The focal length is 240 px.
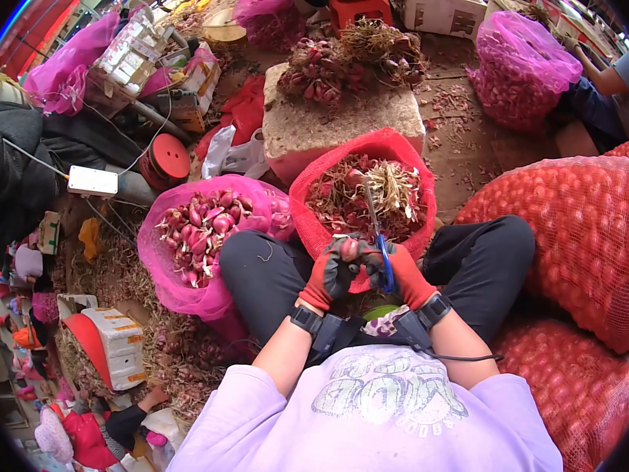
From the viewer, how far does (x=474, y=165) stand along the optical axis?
2.679ft

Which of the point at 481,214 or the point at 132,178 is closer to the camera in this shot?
the point at 481,214

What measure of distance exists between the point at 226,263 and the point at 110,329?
1096 mm

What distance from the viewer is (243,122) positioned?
0.98 meters

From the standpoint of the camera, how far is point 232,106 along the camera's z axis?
99.7cm

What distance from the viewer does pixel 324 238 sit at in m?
0.55

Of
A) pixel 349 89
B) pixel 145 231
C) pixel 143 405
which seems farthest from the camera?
pixel 143 405

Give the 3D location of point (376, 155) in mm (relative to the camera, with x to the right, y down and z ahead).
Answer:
(161, -210, 590)

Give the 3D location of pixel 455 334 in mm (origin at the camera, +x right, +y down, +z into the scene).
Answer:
(218, 155, 306)

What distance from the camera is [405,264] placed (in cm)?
37.0

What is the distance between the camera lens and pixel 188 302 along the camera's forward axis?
0.47m

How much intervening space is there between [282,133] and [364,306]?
63.4 centimetres

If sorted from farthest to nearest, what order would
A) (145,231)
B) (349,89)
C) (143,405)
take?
(143,405) > (349,89) > (145,231)

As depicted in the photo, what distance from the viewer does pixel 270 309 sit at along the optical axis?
16.81 inches

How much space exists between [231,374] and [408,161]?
1.876 ft

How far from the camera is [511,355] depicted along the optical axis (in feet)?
1.23

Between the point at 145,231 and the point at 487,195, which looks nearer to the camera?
the point at 145,231

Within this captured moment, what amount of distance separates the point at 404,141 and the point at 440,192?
0.42 metres

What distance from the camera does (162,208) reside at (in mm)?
536

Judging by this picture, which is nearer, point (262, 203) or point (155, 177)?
point (262, 203)

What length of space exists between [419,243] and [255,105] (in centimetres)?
96.7

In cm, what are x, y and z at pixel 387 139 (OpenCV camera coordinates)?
(18.2, -24.1, 55.2)

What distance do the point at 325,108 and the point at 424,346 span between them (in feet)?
2.02
